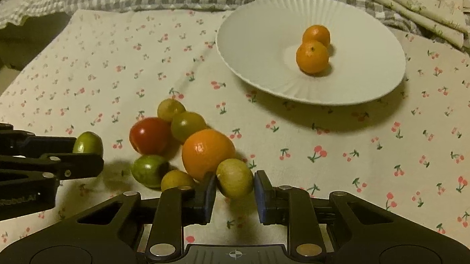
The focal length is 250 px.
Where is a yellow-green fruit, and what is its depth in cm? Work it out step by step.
Location: (235, 177)
Opposite edges: (231, 158), (239, 199)
Size in pixels = √((239 - 231)² + (199 - 158)²) = 42 px
Actual size ≈ 2.4 cm
Distance from the camera = focal length · actual size / size in pixels = 250 · 2.4 / 42 = 14.3 cm
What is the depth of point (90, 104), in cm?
27.5
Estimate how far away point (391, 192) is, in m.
0.173
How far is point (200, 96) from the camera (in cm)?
26.3
